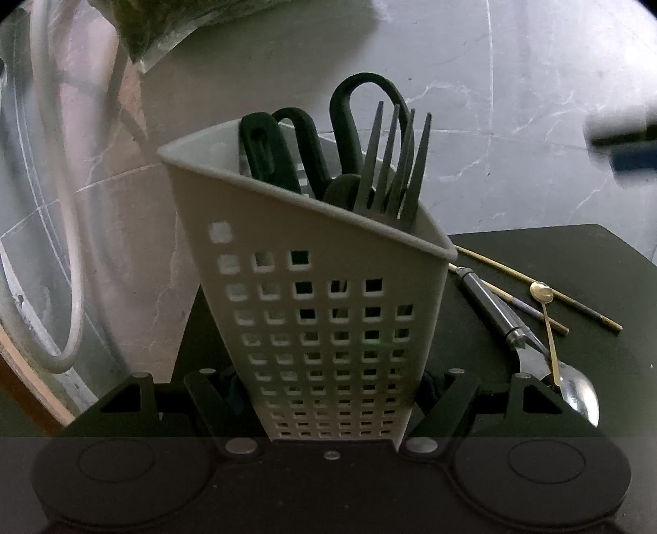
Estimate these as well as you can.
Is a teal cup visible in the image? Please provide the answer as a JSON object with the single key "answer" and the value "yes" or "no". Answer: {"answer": "no"}
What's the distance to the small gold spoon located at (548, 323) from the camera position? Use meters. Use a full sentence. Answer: The depth of the small gold spoon located at (548, 323) is 0.225 metres.
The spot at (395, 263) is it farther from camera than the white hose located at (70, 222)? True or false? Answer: false
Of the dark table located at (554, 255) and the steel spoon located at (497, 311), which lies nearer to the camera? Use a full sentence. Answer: Comparing how far the dark table located at (554, 255) and the steel spoon located at (497, 311) are from the camera, the nearer is the steel spoon.
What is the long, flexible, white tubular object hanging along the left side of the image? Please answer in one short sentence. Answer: It is a white hose.
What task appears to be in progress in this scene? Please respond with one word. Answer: Organizing
